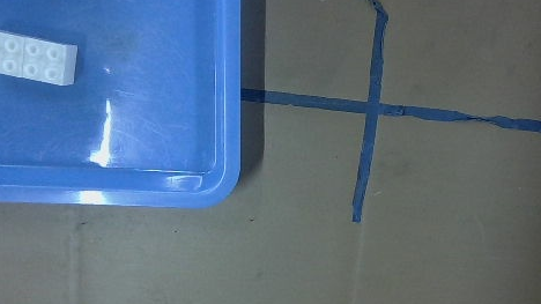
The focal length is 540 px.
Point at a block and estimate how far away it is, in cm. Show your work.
Location: (8, 53)
Endpoints: (24, 78), (32, 37)
Size in pixels = √((32 − 24)² + (78 − 37)²) = 42 px
Physical size ≈ 3.3 cm
Depth = focal length × physical size ÷ size in pixels = 540 × 3.3 ÷ 42 = 42.4 cm
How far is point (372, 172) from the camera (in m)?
0.466
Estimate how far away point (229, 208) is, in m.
0.470
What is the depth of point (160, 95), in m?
0.448
